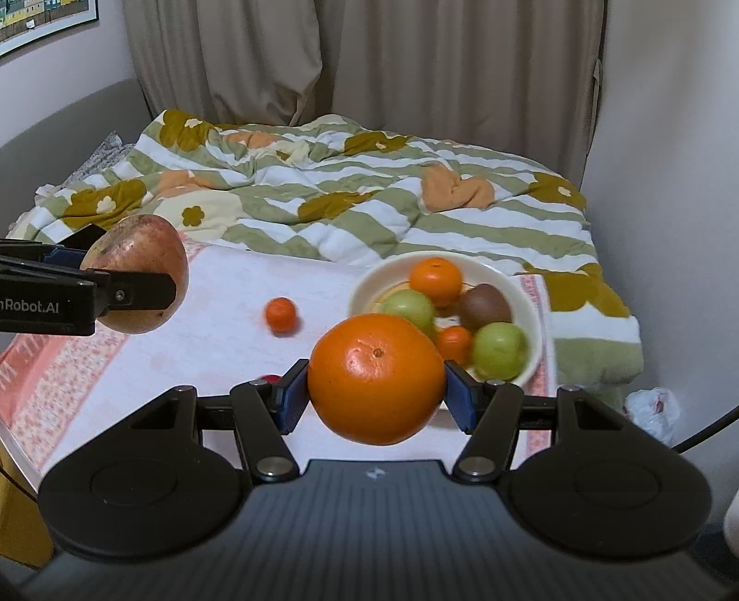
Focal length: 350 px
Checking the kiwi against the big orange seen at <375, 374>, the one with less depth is the big orange.
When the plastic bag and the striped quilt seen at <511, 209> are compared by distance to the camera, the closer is the plastic bag.
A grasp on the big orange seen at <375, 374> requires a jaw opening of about 0.049 m.
